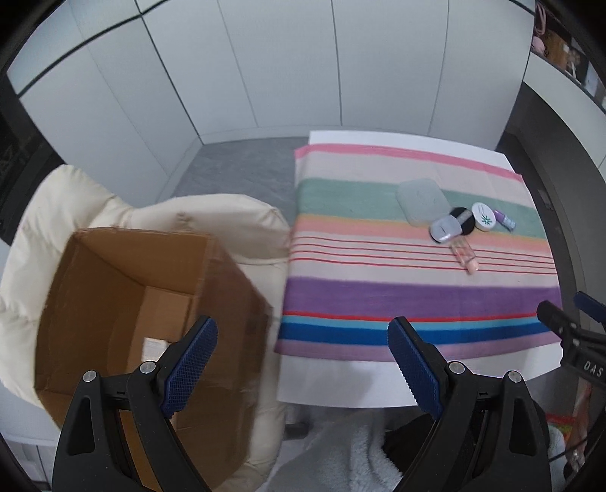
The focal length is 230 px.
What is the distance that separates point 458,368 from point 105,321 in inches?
19.39

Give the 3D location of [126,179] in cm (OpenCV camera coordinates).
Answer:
(-81.1, -35.7, 81.4)

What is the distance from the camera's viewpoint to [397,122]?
97.4 centimetres

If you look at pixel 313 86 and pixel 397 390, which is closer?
pixel 397 390

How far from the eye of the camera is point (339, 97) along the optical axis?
92.6 centimetres

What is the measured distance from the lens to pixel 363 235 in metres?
0.358

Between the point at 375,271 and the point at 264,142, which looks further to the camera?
the point at 264,142

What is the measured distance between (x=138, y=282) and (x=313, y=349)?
371 millimetres

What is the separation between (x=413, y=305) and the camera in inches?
11.79

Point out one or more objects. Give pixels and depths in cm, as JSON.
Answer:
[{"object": "cream chair", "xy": [212, 212], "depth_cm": 33.8}, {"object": "open cardboard box", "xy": [114, 303], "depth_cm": 32.8}, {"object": "bench", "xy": [341, 390], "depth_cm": 26.5}]

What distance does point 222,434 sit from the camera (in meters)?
0.186

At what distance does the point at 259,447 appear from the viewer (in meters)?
0.275

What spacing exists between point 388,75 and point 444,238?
89.7cm

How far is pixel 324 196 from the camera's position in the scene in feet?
1.311

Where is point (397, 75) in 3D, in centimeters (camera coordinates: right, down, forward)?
(42.4, -80.5, 73.7)

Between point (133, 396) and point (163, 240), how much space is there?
7.15 inches

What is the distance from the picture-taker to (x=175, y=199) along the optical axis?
0.358m

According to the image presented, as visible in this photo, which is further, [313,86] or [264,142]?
[264,142]
